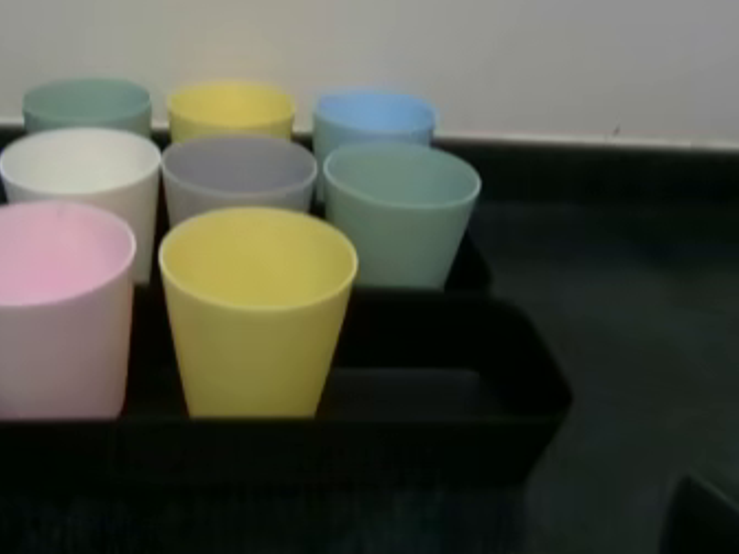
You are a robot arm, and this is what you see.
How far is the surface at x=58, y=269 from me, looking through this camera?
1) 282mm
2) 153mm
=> 1)
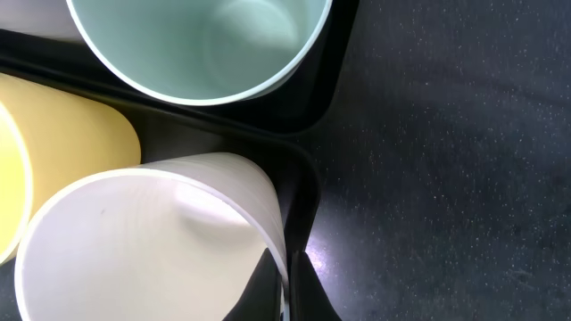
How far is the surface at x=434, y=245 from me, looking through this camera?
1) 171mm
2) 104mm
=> 1)
